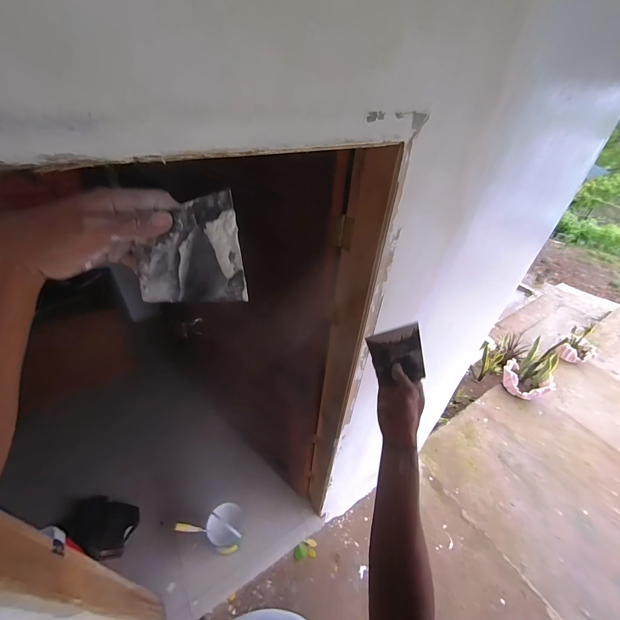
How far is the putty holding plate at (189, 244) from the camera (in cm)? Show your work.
Opposite edges: (130, 252), (241, 252)
Physical span ≈ 10.0 cm
Span in the image = 241 − 130 = 111 px
Focal length ≈ 290 px
Distance from the camera = focal length × physical span ÷ span in the image = 290 × 10.0 ÷ 111 = 26.1 cm
